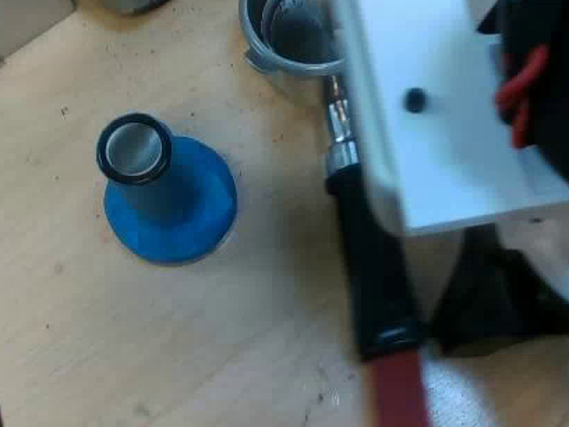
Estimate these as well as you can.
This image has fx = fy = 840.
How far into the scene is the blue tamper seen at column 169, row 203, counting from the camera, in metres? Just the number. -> 0.294
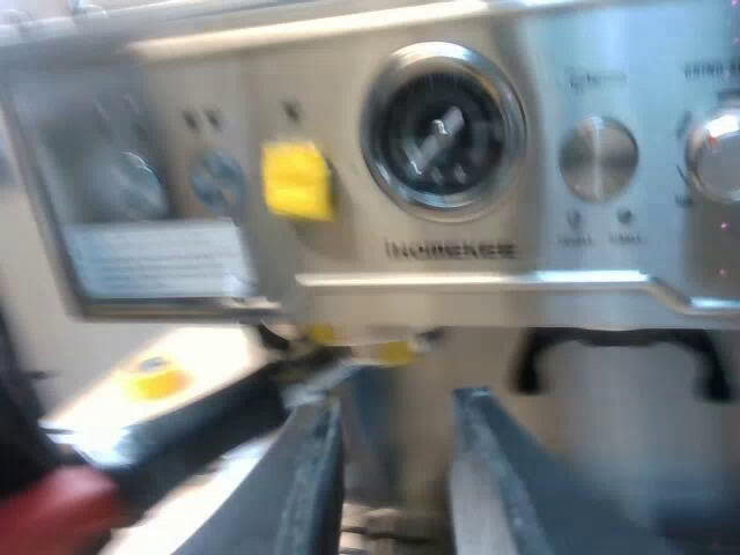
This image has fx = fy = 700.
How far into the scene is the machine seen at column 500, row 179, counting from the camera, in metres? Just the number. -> 0.210
